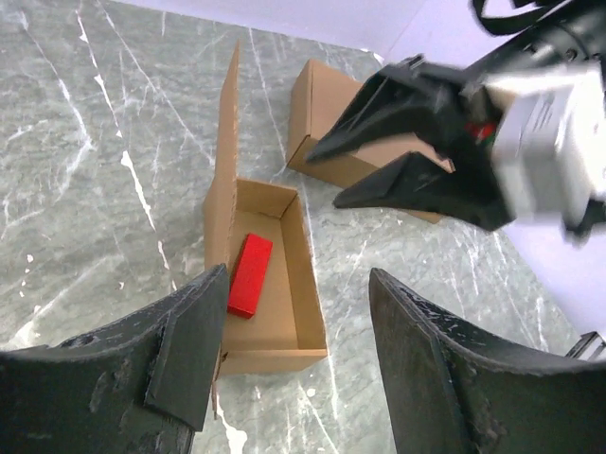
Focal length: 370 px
The image puts point (212,166) at a depth of 434 mm.
The image puts point (348,223) at a depth of 493 mm.
The image puts point (261,245) at a depth of 385 mm.
The image puts point (181,380) at a depth of 97 mm.
The image puts point (166,36) at a depth of 526 mm.
The image puts point (241,218) at a depth of 414 mm.
The estimated depth of point (115,393) from the camera is 65 mm.
The vector from point (241,218) to point (348,223) has a length of 152 mm.
